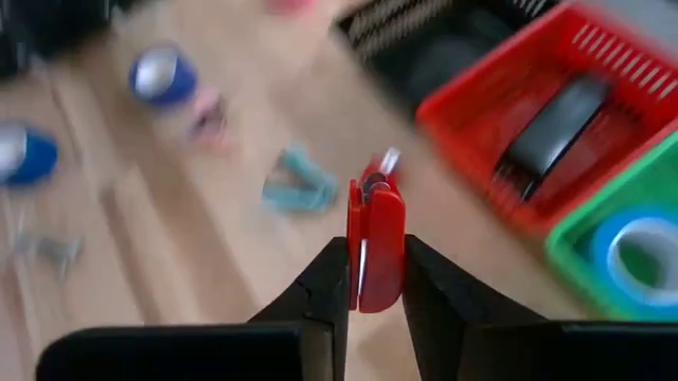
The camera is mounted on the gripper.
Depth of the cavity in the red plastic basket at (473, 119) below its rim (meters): 0.054
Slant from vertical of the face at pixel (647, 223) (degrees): 76
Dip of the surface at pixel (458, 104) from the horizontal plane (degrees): 82
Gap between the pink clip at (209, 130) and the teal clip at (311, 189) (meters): 0.057
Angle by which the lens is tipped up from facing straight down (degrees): 25
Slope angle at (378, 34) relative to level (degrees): 80
